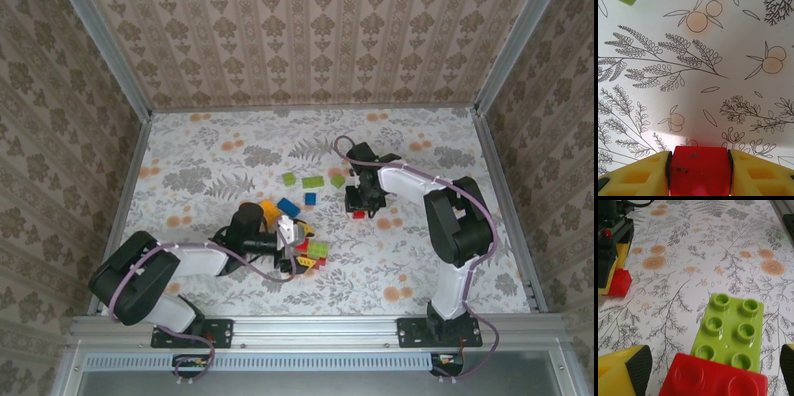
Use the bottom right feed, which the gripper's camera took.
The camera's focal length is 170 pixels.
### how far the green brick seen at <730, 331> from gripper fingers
Approx. 1.7 centimeters

